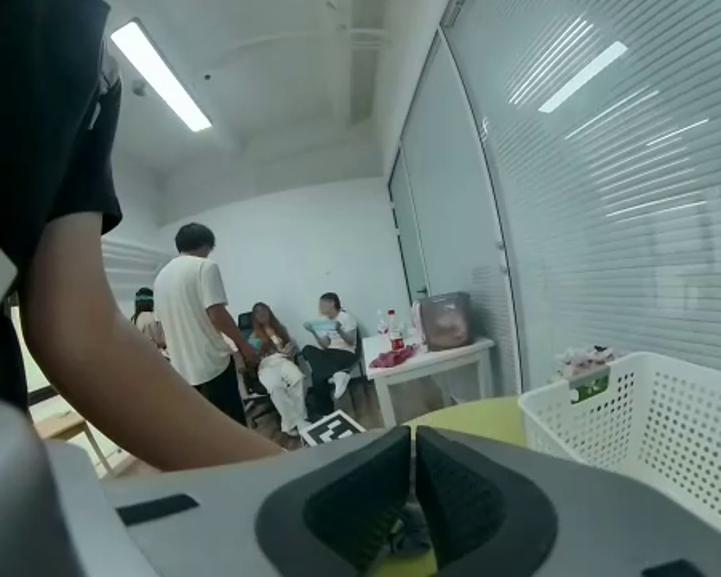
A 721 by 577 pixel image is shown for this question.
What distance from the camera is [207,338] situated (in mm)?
1383

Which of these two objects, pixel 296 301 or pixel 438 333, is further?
pixel 296 301

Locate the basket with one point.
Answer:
[697,446]

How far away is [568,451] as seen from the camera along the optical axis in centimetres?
13.2

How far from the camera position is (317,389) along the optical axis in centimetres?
216.1

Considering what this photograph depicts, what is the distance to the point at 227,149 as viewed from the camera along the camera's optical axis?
2.842 m

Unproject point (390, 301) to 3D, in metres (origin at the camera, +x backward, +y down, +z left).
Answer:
(-2.904, 0.154, -0.363)

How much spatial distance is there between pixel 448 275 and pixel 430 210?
1.578 feet

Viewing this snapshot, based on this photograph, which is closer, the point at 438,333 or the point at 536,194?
the point at 536,194

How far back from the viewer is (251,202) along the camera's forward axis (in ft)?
9.650

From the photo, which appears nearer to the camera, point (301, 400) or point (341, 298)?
point (301, 400)

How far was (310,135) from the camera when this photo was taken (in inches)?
116.79

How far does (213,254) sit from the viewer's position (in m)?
2.924

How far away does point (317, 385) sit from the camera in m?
2.149

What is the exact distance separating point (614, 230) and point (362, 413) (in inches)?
86.76

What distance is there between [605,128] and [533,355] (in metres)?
0.772

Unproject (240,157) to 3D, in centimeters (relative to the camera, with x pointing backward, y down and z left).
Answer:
(-296.2, -171.2, 162.2)

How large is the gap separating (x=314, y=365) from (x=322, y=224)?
5.428 feet
